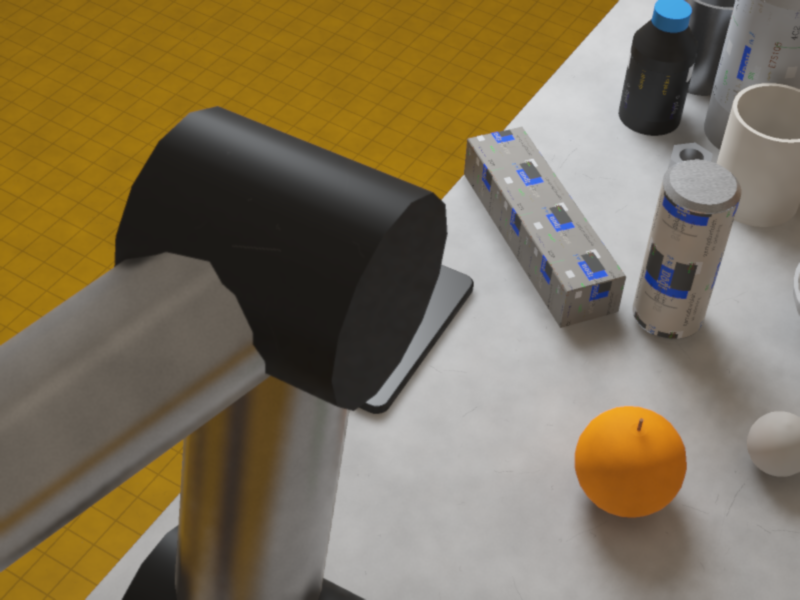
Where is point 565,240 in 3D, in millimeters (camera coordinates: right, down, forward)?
(123, -44, 1004)

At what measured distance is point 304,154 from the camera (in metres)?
0.504

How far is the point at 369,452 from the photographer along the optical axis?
2.993 ft

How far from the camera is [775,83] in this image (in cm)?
107.6

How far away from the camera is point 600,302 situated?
99.2 cm

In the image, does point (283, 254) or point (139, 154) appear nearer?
point (283, 254)

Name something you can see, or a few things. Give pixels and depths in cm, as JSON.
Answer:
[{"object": "can", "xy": [685, 248], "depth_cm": 92.2}, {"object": "ball", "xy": [776, 443], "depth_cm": 88.3}]

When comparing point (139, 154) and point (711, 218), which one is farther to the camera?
point (139, 154)

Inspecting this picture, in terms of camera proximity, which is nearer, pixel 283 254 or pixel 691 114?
pixel 283 254

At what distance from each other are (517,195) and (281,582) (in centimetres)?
51.1

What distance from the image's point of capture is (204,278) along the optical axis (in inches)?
19.15

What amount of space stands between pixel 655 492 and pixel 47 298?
5.311ft

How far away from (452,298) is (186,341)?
1.745 ft

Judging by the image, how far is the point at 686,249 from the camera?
36.31 inches

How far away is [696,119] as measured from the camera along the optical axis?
1170 millimetres

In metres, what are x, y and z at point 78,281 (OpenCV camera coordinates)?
(-0.546, -0.031, 2.302)

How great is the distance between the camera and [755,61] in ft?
3.505

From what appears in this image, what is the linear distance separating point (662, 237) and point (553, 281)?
93 millimetres
